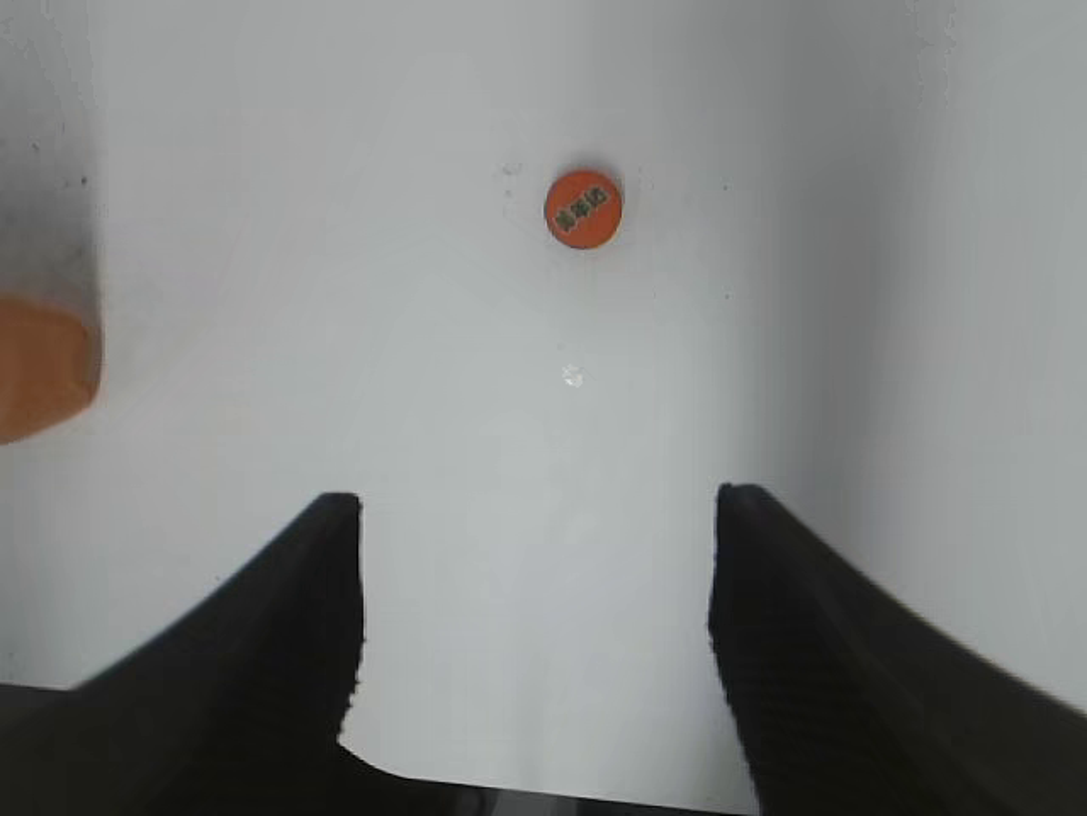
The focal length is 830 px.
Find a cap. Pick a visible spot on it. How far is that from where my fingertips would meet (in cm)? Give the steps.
Where the fingertips would meet: at (539, 551), depth ≈ 12.1 cm
Cap: at (581, 208), depth ≈ 29.9 cm
Forward = object depth − fingertip depth = 29.9 − 12.1 = 17.8 cm
Right of the fingertips ≈ 1.3 cm
Down from the fingertips ≈ -8.6 cm
Total distance = √(forward² + right² + down²) = √(17.8² + 1.3² + (-8.6)²) = 19.8 cm
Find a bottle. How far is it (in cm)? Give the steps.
Position in the image: (43, 364)
Edges: (50, 305), (50, 427)
Size in the image = 427 − 305 = 122 px
Actual size ≈ 4.9 cm
Distance from the camera = focal length × actual size ÷ size in the image = 830 × 4.9 ÷ 122 = 33.3 cm
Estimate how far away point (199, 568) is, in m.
0.358
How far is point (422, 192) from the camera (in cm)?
31.7
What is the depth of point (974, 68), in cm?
28.4
